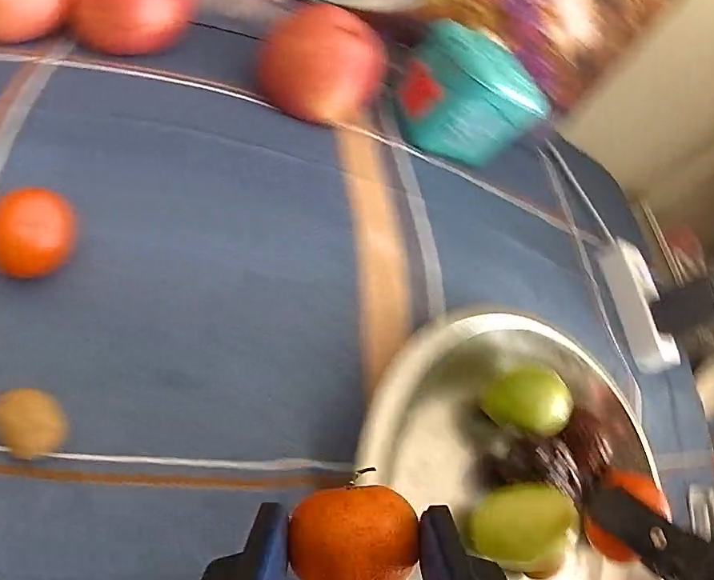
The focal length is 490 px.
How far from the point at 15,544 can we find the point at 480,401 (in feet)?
0.734

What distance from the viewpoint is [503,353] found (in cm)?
25.6

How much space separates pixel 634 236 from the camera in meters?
0.515

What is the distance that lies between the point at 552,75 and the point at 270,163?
28.3 centimetres

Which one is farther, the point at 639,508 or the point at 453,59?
the point at 453,59

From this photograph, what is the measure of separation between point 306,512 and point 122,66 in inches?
10.58

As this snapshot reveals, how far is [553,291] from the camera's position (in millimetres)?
336

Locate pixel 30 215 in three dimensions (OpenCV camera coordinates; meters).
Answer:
(-0.120, -0.034, 0.153)

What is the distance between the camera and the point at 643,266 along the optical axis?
1.343 feet

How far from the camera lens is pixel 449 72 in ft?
1.008

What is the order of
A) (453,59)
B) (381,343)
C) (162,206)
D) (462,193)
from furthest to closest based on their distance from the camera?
(462,193), (453,59), (381,343), (162,206)

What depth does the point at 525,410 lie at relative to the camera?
232 millimetres

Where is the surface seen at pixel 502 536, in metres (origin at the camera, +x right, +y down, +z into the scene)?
(0.067, 0.108, 0.194)

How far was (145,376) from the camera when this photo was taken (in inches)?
6.79

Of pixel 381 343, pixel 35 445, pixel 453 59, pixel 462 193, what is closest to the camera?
pixel 35 445

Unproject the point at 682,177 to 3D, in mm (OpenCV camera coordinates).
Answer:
(433, -174, 548)

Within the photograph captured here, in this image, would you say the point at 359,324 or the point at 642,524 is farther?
the point at 359,324

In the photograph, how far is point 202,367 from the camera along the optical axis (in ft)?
0.608

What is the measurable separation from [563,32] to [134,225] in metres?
0.364

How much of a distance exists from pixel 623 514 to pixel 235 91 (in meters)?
0.298

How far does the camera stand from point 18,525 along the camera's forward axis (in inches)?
4.80

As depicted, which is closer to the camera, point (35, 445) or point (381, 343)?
point (35, 445)

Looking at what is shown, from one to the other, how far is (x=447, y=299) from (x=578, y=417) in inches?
4.05
